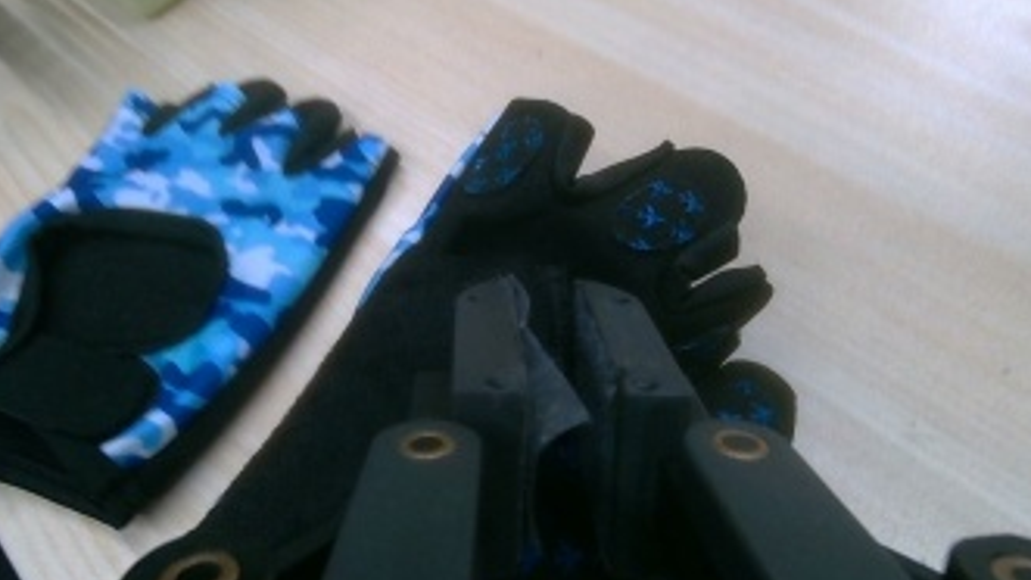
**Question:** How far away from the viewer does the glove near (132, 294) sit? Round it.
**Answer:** ~16 cm

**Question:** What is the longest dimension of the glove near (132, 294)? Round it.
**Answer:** ~12 cm

